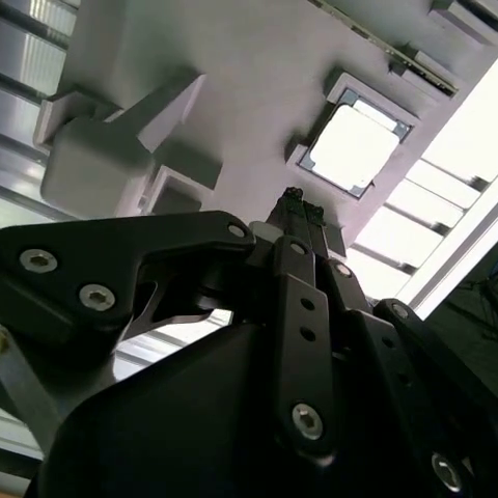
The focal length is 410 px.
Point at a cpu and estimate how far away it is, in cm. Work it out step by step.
Position in the image: (351, 148)
Edge pixels: (331, 182), (378, 109)
Size in the image = √((378 − 331)² + (182 − 109)²) = 87 px
Real size ≈ 5.1 cm
Distance = focal length × real size / size in the image = 410 × 5.1 / 87 = 24.0 cm
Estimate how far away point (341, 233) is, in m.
0.290
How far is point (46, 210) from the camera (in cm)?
30.3
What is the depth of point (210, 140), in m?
0.263
